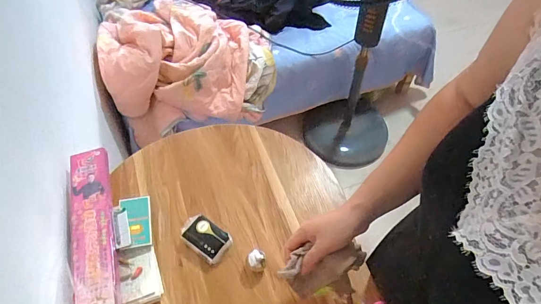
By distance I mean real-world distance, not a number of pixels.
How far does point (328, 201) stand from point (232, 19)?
0.937m

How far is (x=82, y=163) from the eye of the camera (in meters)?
0.663

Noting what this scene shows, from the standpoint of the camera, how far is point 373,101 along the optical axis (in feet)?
5.398

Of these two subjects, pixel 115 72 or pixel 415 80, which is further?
pixel 415 80

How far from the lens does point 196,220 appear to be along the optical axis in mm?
631

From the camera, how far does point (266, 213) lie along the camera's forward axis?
67.3cm

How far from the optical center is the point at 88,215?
601 millimetres

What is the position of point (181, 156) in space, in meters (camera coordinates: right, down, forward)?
(-0.186, 0.009, 0.737)

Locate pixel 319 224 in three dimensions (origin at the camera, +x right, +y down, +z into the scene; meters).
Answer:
(0.068, 0.101, 0.487)

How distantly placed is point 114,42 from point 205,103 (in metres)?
0.354

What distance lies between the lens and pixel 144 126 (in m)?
1.195

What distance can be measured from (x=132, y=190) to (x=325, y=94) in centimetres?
103.8

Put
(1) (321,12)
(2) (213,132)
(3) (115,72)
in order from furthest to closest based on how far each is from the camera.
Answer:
(1) (321,12)
(3) (115,72)
(2) (213,132)

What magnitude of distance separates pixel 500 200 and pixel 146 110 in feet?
3.630

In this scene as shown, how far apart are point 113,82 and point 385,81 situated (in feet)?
3.764

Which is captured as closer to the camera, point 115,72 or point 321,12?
point 115,72

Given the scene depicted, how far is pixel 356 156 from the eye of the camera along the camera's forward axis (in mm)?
1689

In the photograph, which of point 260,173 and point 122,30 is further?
point 122,30

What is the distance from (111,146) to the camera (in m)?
1.253

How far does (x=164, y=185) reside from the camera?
2.305 ft

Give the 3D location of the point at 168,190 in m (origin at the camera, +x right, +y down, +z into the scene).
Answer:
(-0.202, 0.077, 0.698)

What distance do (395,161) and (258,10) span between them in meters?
1.145

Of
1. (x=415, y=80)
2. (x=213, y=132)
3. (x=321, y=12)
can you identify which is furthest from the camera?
(x=415, y=80)
